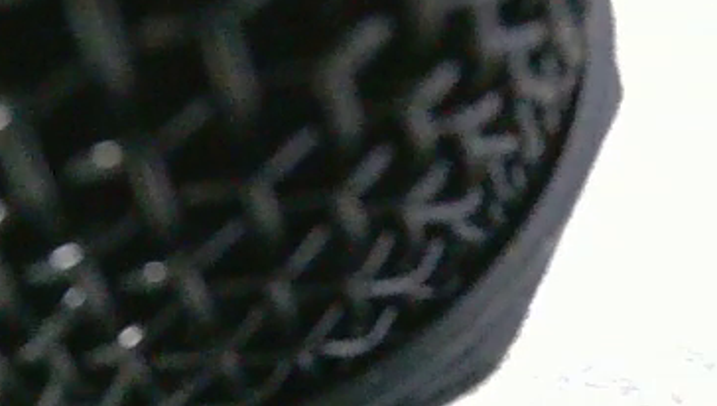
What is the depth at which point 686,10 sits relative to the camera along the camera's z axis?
0.47 meters

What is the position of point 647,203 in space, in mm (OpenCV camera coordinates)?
(136, 1, 429)

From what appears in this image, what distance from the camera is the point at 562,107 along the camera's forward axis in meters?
0.06

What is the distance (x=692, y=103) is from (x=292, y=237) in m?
0.44

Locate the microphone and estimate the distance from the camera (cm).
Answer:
[26, 119], 4.2 cm

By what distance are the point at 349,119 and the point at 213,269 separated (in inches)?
0.45

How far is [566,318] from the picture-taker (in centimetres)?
41.1

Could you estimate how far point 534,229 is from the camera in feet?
0.19

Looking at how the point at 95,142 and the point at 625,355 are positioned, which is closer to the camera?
the point at 95,142

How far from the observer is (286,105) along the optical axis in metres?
0.04

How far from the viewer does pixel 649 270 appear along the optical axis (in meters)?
0.41

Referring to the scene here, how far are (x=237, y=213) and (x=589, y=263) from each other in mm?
391

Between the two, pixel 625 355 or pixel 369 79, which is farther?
pixel 625 355

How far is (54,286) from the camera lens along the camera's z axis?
4.7cm

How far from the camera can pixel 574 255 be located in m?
0.42

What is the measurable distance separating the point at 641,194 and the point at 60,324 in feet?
1.35

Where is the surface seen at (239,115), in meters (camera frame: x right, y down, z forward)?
(-0.006, -0.005, 0.045)

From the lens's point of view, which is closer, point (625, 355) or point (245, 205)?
point (245, 205)
